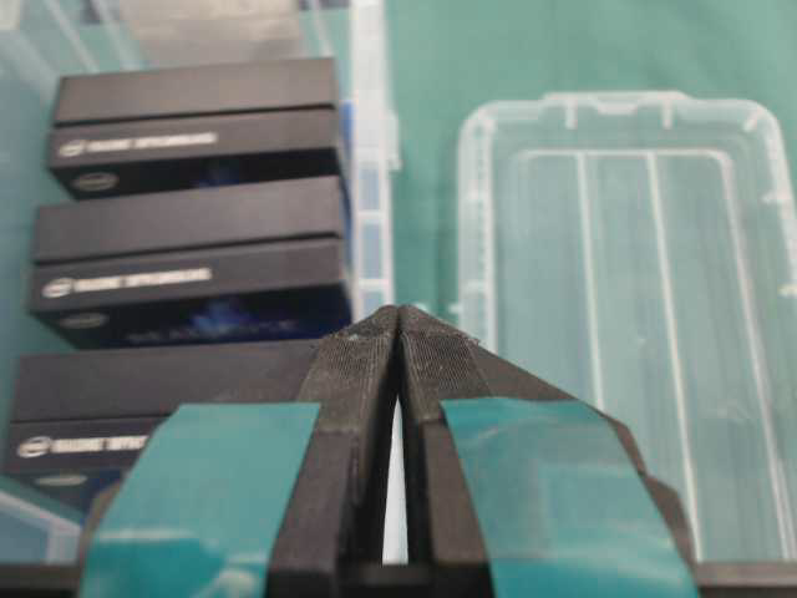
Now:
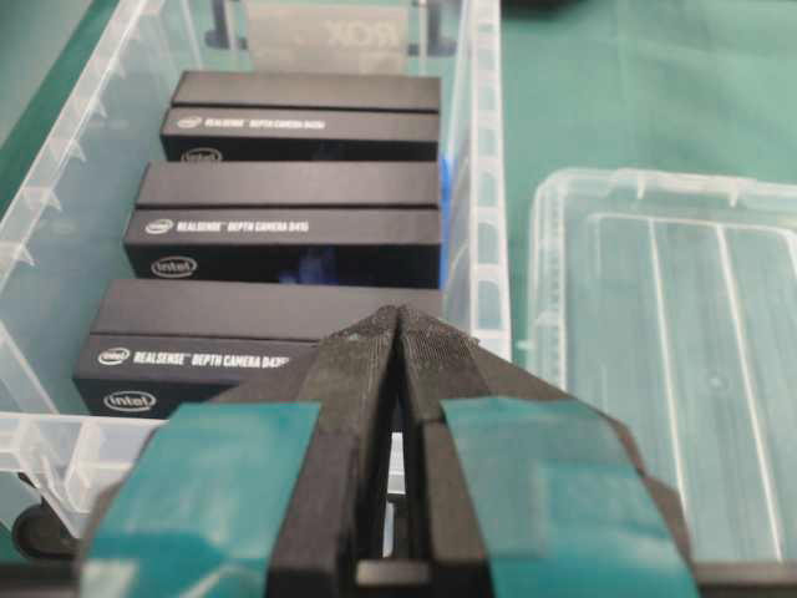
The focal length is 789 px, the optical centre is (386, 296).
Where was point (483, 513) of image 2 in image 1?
on the gripper
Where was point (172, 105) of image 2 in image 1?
[53, 124]
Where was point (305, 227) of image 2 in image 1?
[207, 274]
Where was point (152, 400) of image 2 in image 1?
[79, 480]
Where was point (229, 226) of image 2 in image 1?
[129, 280]
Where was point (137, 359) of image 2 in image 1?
[55, 448]
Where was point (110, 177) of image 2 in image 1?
out of view
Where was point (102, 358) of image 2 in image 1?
[22, 449]
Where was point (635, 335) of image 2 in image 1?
[563, 294]
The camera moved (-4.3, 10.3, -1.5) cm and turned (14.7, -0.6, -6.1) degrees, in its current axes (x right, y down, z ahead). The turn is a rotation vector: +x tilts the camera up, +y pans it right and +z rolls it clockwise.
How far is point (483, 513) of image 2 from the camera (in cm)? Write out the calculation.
Same point in image 1: it moves with the camera, so can't triangulate
Depth by eye ≈ 7.2 cm
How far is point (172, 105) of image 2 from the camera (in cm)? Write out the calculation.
Same point in image 1: (53, 124)
Lens distortion: small
Corrected for the turn = (53, 124) rotated by (-14.7, 0.6, 6.1) degrees = (81, 296)
Parallax in y = 296 − 105 = 191 px
Pixels from centre = 296 − 296 = 0 px
Depth = (focal length × move down − pixels from centre × move ahead) ÷ parallax = (789 × 10.3 − 0 × (-1.5)) ÷ 191 = (8126.7 − 0) ÷ 191 = 8126.7 ÷ 191 = 42.5 cm
